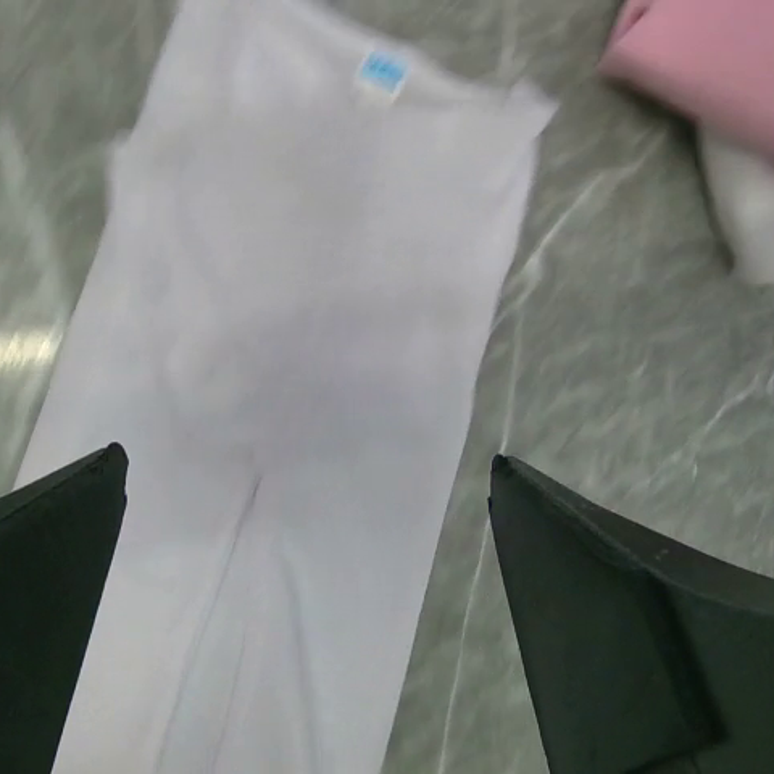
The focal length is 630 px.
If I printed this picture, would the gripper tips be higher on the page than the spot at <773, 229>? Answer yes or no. No.
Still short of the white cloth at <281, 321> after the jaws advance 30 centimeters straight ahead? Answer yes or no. no
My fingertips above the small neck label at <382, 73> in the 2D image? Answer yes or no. No.
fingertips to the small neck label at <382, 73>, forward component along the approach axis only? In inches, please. 10.5 inches more.
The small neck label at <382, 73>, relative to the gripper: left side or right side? The answer is right.
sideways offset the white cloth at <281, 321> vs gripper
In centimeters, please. It comes to 2.2 centimeters to the left.
